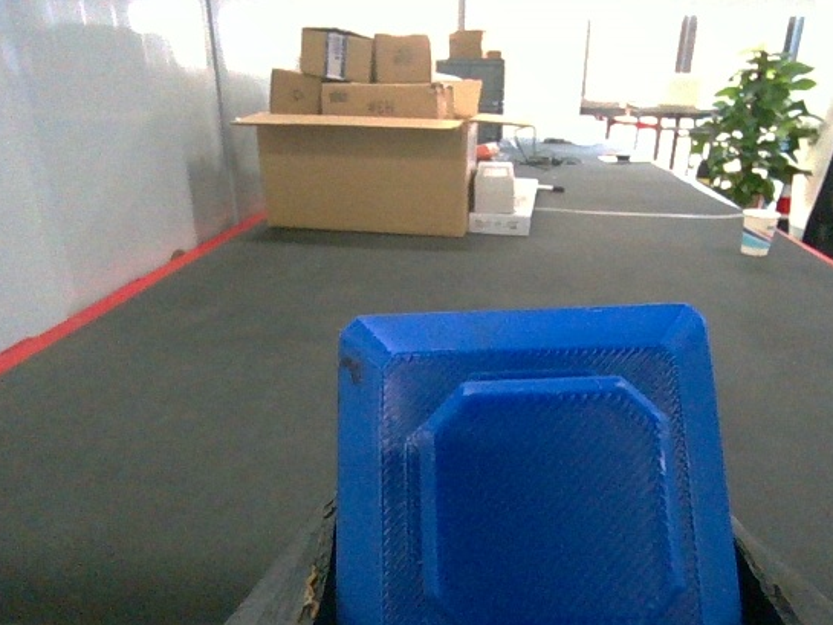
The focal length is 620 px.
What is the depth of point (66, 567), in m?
0.471
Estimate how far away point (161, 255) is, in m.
1.145
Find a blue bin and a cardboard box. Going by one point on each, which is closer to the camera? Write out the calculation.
Blue bin: at (535, 546), depth ≈ 6.9 cm
Cardboard box: at (335, 54), depth ≈ 131.8 cm
Depths: 6.9 < 131.8
Closer: blue bin
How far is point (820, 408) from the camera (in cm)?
69.8
